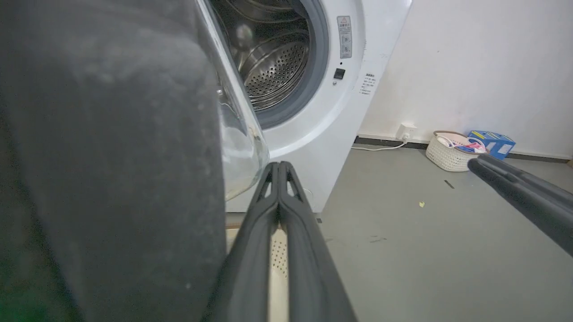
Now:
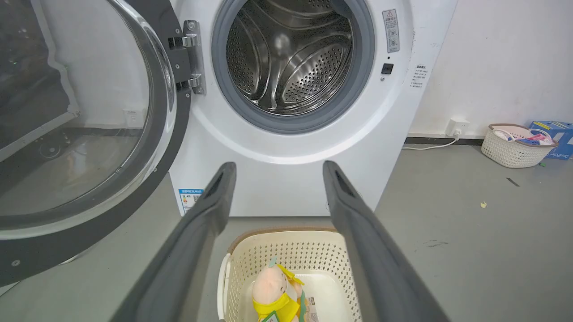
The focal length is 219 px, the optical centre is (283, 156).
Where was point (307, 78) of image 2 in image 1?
[268, 73]
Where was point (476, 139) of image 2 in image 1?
[422, 144]
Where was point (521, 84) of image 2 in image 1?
[464, 97]
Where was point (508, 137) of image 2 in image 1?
[449, 144]
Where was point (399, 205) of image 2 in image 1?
[348, 202]
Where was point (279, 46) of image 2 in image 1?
[241, 37]
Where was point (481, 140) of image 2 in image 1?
[426, 145]
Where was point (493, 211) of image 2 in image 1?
[429, 210]
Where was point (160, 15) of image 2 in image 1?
out of view
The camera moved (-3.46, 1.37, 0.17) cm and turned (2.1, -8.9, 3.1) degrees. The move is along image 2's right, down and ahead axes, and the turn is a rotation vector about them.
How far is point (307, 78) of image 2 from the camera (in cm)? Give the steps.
In image 1: (268, 73)
Lens distortion: small
Corrected for the turn = (268, 73) rotated by (-2.1, 8.9, -3.1) degrees = (298, 82)
Shift in x = 298 - 307 = -9 px, too small to triangulate
Depth ≈ 82.8 cm
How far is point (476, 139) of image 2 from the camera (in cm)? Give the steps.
In image 1: (422, 144)
Lens distortion: too large to triangulate
Depth ≈ 120.6 cm
